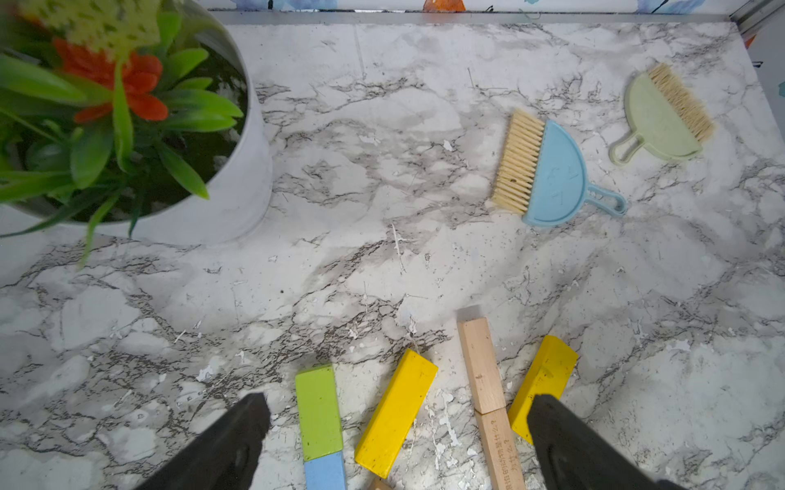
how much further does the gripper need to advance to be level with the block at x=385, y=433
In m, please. 0.075 m or so.
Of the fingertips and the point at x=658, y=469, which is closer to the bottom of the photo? The point at x=658, y=469 is nearer the bottom of the photo than the fingertips.
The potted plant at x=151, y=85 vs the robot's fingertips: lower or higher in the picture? The potted plant at x=151, y=85 is higher in the picture.
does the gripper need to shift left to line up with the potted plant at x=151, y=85 Yes
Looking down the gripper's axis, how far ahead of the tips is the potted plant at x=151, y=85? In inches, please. It's 2.1 in.
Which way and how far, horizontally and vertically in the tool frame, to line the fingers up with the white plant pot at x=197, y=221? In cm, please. You'd move 11.0 cm to the left and 3.2 cm up.
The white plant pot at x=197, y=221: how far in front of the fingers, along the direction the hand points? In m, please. Approx. 0.080 m.
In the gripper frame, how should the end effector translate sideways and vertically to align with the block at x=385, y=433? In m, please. The sideways and vertical offset from the gripper's axis to the block at x=385, y=433 is 0.009 m to the left and 0.138 m down.
